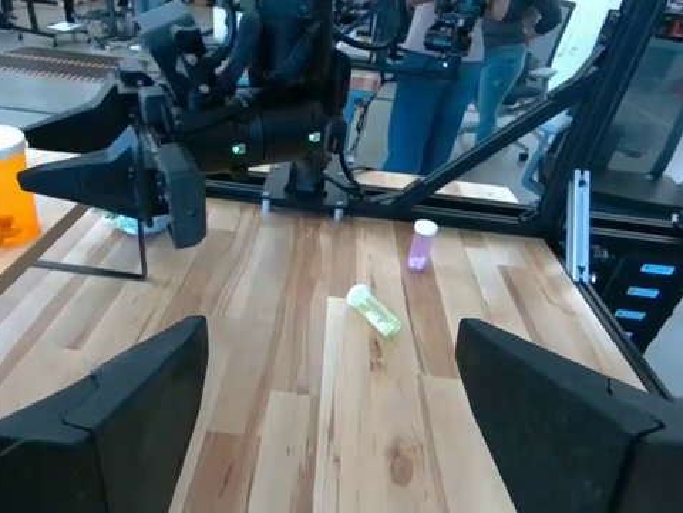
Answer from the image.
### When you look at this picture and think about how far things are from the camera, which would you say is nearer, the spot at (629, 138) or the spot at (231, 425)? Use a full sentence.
Between the spot at (231, 425) and the spot at (629, 138), the nearer to the camera turns out to be the spot at (231, 425).

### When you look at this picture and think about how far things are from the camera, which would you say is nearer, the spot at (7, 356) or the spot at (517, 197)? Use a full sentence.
Between the spot at (517, 197) and the spot at (7, 356), the nearer to the camera turns out to be the spot at (7, 356).

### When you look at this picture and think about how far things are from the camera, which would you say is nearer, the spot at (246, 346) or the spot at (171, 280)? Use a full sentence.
Between the spot at (171, 280) and the spot at (246, 346), the nearer to the camera turns out to be the spot at (246, 346).

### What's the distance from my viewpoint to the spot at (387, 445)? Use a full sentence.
Along the camera's viewing axis, the spot at (387, 445) is 369 mm out.

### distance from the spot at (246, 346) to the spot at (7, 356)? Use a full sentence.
Going straight from the spot at (246, 346) to the spot at (7, 356) covers 211 mm.

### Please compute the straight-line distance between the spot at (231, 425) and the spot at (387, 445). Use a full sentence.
The spot at (387, 445) lies at a distance from the spot at (231, 425) of about 126 mm.

